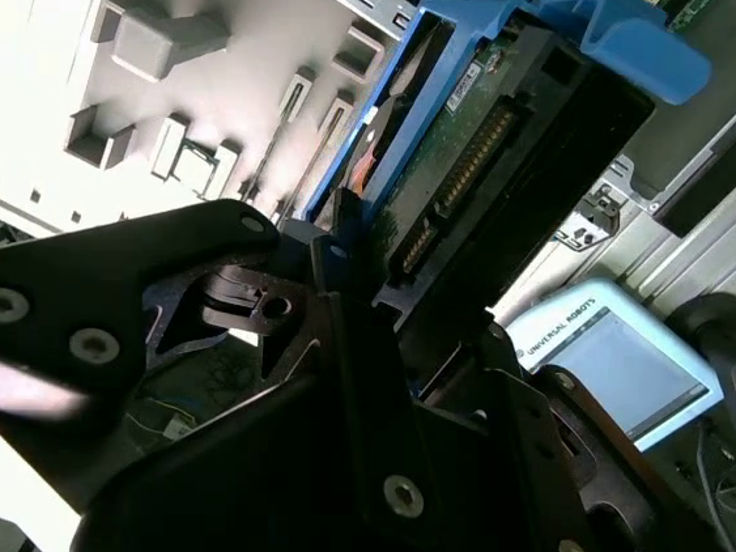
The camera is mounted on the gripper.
Q1. Farther one, the spot at pixel (x=399, y=483) or the spot at pixel (x=663, y=183)?
A1. The spot at pixel (x=663, y=183)

Q2. Could you tell me how far apart the spot at pixel (x=174, y=450) and the spot at pixel (x=663, y=183) really are?
A2. 302 millimetres

Q3. Which one's nearer, the spot at pixel (x=298, y=147) or the spot at pixel (x=603, y=166)?
A3. The spot at pixel (x=603, y=166)

Q4. Say the depth of the spot at pixel (x=174, y=450).
A4. 65 millimetres

Q5. Distance of the spot at pixel (x=398, y=301) from the lens?
A5. 123 millimetres

Q6. Q: distance between the spot at pixel (x=603, y=166) and the spot at pixel (x=399, y=483)?
A6. 76 millimetres

Q7. If you stretched a string from the spot at pixel (x=398, y=301) straight to the spot at pixel (x=298, y=147), how long would it be?
A7. 342 millimetres

